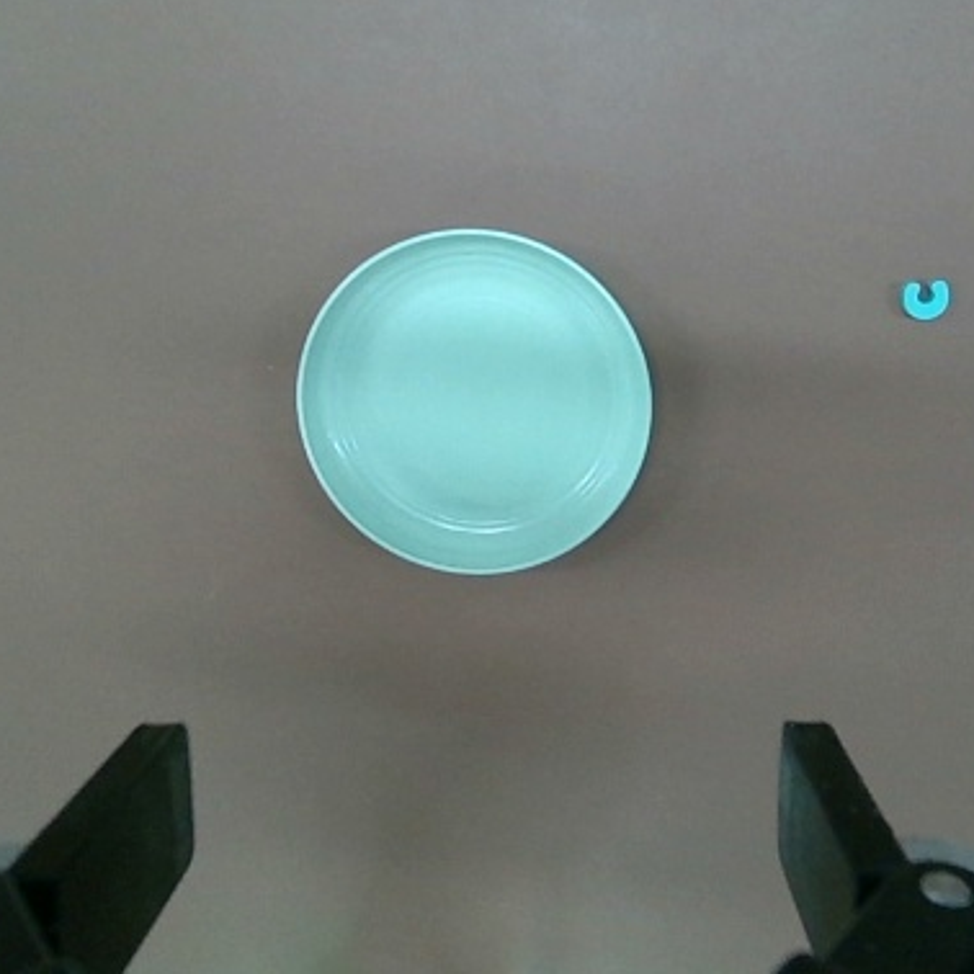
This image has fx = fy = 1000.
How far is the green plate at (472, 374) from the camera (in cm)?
55.8
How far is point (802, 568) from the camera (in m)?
0.592
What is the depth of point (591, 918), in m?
0.653
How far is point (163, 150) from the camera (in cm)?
55.7
